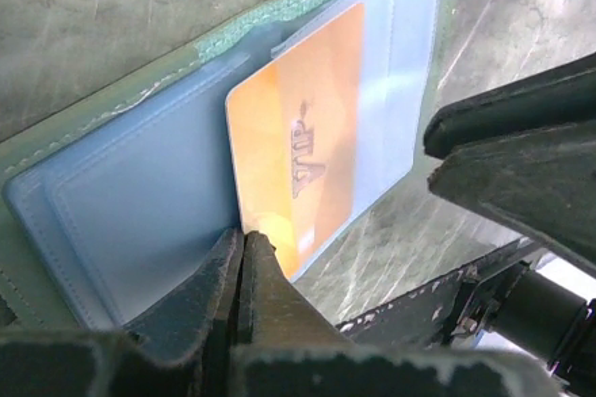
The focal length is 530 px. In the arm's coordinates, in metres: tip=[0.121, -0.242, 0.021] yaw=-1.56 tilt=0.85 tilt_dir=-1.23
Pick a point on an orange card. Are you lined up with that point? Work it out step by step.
Orange card: pixel (291, 113)
Spot straight below the gripper: (233, 222)
Offset right in the image ≈ 0.015 m
Offset up in the image ≈ 0.035 m
Image right, in the arm's axes = (cos(yaw), sin(yaw)) = (cos(-1.56), sin(-1.56)) = (0.011, -1.000)
Image up, in the arm's axes = (-sin(yaw), cos(yaw)) = (1.000, 0.011)
Move = offset right × image right + offset up × image up = 0.015 × (0.011, -1.000) + 0.035 × (1.000, 0.011) = (0.035, -0.015) m
Target = tip + move = (0.121, -0.242) + (0.035, -0.015) = (0.156, -0.257) m
Distance to move = √(0.035² + (-0.015)²) = 0.038 m
Lined up (within 0.02 m)? 0.038 ≥ 0.02, so no
